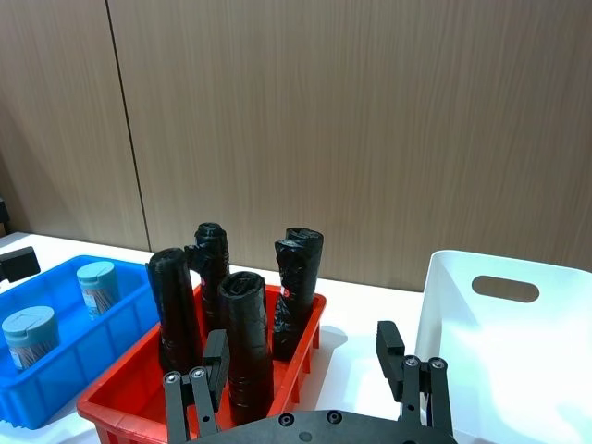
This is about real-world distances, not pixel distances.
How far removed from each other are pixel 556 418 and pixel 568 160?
31.9cm

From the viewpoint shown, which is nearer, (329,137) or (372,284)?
(329,137)

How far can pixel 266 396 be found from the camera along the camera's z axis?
0.363 m

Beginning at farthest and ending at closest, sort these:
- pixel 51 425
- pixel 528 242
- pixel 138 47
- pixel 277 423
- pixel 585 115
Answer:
pixel 138 47, pixel 528 242, pixel 585 115, pixel 51 425, pixel 277 423

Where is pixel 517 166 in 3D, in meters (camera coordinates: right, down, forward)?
(0.311, -0.078, 0.503)

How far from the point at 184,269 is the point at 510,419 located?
38.2 centimetres

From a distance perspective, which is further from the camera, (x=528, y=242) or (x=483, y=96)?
(x=528, y=242)

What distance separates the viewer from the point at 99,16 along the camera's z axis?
61.4 cm

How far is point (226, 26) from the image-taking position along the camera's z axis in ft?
1.835

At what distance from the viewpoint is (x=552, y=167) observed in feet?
1.606

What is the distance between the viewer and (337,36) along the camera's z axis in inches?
20.31

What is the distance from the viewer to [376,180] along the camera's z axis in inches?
22.50

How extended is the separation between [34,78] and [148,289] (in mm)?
517

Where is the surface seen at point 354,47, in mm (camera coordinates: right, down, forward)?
(86, -248, 514)

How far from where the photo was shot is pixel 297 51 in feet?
1.772

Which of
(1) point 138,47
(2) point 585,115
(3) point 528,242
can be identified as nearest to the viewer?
(2) point 585,115

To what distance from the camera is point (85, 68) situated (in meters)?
0.660

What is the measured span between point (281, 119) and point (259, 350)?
1.231ft

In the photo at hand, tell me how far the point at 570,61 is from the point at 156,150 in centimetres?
64.3

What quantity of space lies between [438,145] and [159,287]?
16.48 inches

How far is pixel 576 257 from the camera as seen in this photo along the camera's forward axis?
20.46 inches

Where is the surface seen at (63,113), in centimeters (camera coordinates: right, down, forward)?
(-45.4, -21.6, 71.0)

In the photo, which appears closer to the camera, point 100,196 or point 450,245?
point 450,245
